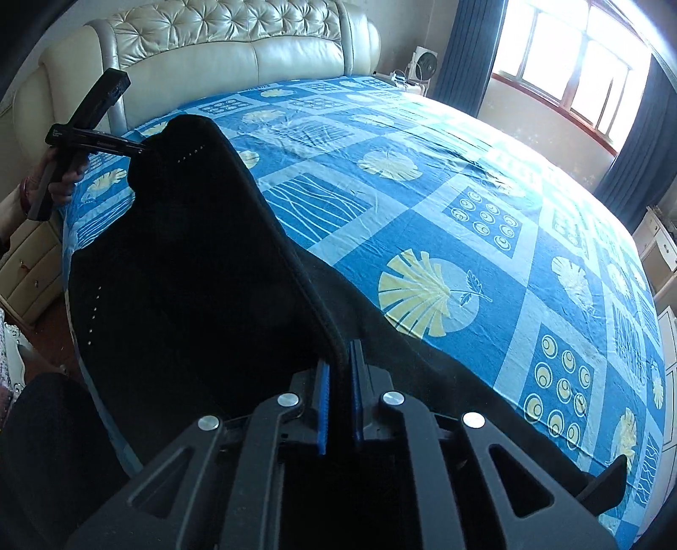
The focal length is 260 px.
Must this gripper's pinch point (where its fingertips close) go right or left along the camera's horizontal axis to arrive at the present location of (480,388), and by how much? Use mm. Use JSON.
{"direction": "right", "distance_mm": 121}

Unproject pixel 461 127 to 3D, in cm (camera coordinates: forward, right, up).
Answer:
(81.6, 48.5, 63.7)

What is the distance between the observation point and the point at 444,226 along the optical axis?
0.370 meters

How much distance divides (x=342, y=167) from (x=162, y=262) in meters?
0.350

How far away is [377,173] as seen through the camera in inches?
17.59

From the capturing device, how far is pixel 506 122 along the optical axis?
190.4 cm

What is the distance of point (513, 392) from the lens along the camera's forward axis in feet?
0.717

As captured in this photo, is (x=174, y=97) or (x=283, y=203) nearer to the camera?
(x=283, y=203)

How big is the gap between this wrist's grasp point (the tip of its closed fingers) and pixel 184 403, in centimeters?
14.5

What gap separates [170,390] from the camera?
0.555 ft

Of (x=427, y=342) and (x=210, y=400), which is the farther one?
(x=427, y=342)

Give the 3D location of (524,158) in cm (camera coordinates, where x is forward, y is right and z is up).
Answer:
(76.1, 74.8, 51.5)

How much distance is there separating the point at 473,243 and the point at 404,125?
0.531 m

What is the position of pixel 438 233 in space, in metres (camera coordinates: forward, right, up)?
(0.358, 0.144, 0.076)

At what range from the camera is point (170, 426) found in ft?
0.498

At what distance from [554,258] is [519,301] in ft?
0.654

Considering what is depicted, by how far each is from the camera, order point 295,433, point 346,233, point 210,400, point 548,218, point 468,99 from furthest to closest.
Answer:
point 468,99 > point 548,218 > point 346,233 > point 210,400 > point 295,433

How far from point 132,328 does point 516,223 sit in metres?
0.625

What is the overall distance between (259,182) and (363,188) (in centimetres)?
17.2

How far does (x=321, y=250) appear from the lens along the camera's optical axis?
0.307m

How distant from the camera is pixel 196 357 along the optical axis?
18.8 centimetres

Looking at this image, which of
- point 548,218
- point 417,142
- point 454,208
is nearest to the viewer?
point 454,208

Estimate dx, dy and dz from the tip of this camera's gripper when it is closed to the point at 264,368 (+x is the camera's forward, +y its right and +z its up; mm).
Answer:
(49, -57, -25)

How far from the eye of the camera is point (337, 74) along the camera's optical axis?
110.5cm

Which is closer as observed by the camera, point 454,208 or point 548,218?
point 454,208

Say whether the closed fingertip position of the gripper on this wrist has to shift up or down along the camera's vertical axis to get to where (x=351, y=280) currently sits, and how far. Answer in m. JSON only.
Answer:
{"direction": "up", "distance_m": 0.042}

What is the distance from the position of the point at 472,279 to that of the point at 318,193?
0.256m
